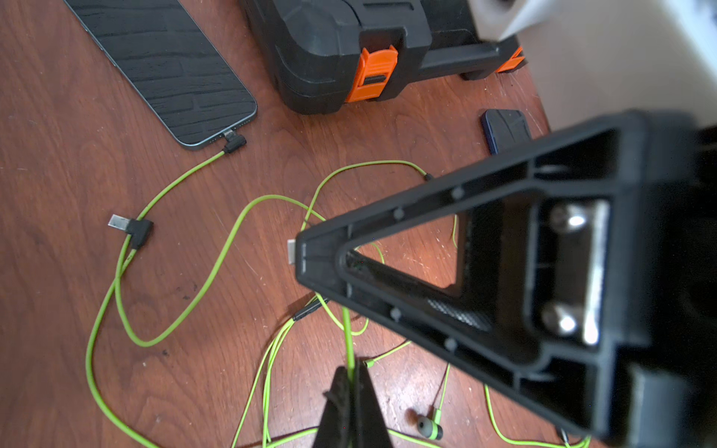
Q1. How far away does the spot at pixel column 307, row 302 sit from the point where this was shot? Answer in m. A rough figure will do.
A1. 0.20m

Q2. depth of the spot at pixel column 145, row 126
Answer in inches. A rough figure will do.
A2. 8in

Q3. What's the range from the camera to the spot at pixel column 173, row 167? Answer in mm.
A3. 191mm

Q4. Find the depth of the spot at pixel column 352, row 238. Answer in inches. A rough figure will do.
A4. 3in

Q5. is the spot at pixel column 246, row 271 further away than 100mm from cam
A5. yes

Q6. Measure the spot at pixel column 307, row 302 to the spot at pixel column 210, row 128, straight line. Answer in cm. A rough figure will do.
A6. 15cm

